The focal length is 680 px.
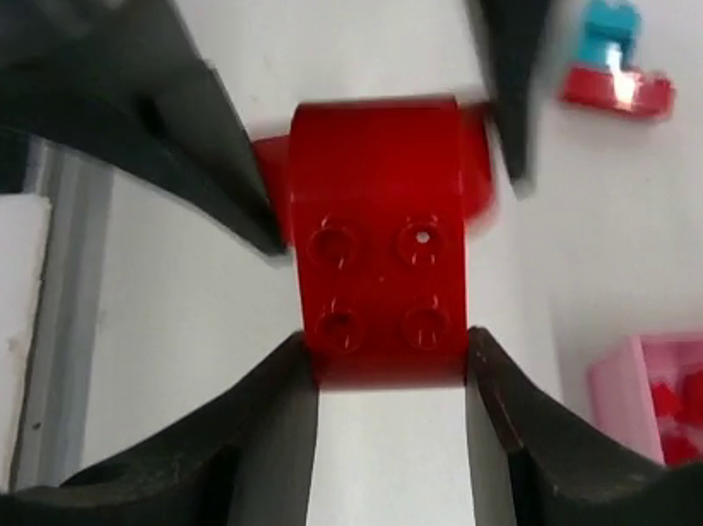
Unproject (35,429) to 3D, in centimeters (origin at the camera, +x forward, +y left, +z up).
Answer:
(36.4, 16.2, -8.6)

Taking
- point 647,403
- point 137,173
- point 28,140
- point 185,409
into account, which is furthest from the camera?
point 28,140

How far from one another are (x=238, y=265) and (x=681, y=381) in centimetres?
25.3

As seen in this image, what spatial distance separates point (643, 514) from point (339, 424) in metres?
0.326

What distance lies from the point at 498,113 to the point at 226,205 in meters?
0.067

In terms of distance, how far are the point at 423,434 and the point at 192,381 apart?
0.125 meters

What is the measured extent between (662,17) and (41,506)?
492 millimetres

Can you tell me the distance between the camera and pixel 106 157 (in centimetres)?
14.0

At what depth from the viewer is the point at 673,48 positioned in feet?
1.409

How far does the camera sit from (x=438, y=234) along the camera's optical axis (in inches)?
4.85

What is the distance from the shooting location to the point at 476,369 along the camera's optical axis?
11.6 centimetres

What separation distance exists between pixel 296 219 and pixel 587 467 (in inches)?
2.78

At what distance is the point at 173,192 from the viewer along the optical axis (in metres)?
0.155

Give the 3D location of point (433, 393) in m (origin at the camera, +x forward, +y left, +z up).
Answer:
(0.359, -0.044, -0.070)

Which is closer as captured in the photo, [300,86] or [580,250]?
[580,250]

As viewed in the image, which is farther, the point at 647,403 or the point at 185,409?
the point at 185,409

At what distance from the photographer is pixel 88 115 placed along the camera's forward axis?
0.125m

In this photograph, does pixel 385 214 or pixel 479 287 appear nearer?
pixel 385 214

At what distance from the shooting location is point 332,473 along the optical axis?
1.140 feet

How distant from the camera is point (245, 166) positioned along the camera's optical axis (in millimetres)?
177

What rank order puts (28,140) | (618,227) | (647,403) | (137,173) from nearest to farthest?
1. (137,173)
2. (647,403)
3. (618,227)
4. (28,140)

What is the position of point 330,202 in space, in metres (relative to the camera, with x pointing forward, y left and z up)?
(0.124, 0.004, 0.011)

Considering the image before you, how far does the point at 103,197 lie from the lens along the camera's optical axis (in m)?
0.406
